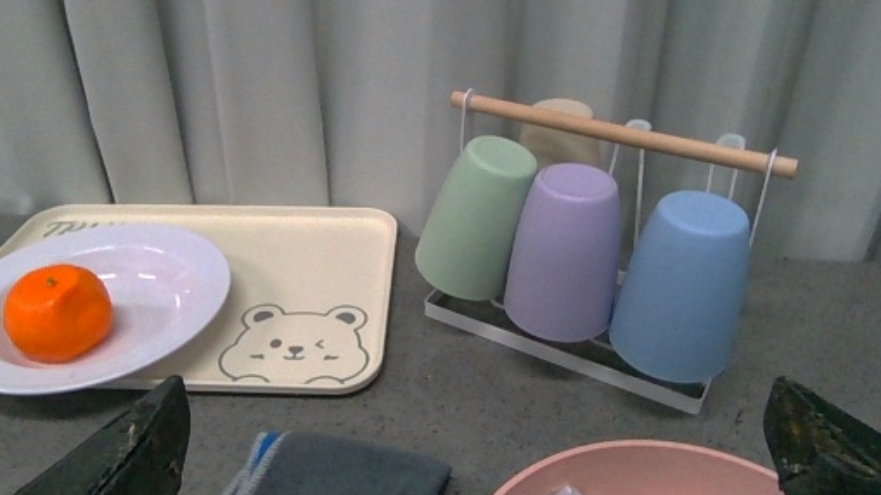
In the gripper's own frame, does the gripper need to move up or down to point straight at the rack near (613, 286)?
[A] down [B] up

[A]

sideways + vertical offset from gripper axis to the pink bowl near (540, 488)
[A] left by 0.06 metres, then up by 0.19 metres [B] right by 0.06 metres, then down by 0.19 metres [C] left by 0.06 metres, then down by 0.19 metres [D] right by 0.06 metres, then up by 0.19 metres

[B]

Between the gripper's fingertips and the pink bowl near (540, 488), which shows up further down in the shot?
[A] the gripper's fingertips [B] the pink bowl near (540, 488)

[B]

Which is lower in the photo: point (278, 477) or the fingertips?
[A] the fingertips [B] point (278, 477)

[B]

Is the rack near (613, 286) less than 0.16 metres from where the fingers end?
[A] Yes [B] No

[B]

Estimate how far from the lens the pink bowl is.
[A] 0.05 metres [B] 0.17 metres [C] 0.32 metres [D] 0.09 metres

[C]

